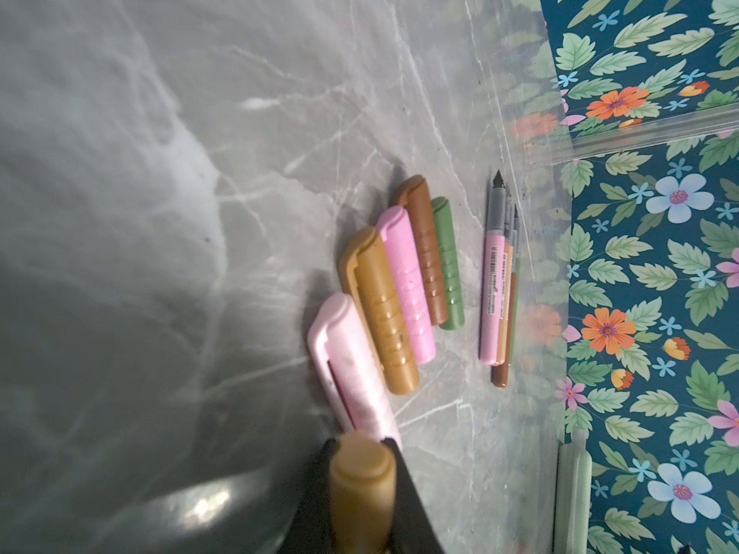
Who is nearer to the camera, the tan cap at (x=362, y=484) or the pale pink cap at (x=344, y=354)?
The closer one is the tan cap.

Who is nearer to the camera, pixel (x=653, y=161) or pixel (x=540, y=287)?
The closer one is pixel (x=540, y=287).

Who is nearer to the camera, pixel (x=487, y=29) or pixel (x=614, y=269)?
The closer one is pixel (x=487, y=29).

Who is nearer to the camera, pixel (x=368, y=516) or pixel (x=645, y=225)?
The closer one is pixel (x=368, y=516).

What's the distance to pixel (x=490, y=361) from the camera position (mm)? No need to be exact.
Somewhere near 206 millimetres.

